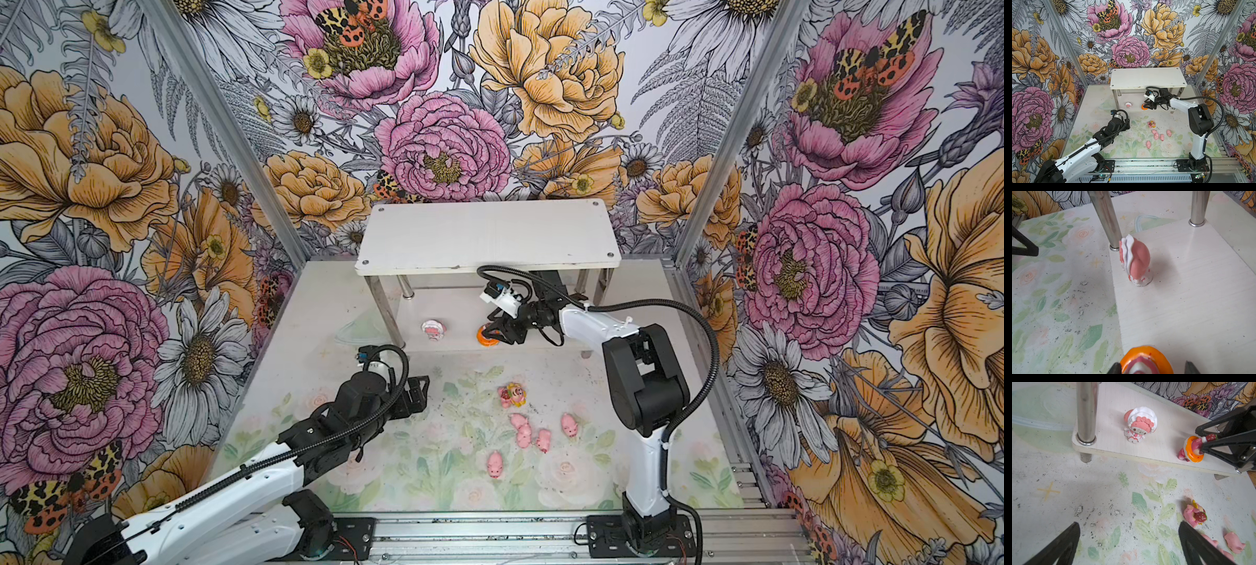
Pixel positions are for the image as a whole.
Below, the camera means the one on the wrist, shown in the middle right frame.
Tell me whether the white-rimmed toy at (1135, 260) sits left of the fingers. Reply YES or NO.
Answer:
YES.
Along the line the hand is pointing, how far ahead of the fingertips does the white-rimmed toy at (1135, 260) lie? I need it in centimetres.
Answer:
9.0 centimetres.
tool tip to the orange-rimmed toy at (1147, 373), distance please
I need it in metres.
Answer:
0.018 metres.
